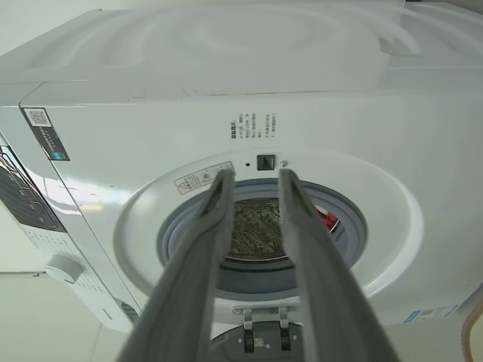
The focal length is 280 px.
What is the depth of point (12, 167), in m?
0.313
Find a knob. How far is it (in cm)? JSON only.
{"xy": [65, 270], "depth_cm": 43.2}
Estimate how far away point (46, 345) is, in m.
1.233
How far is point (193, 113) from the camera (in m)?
0.273
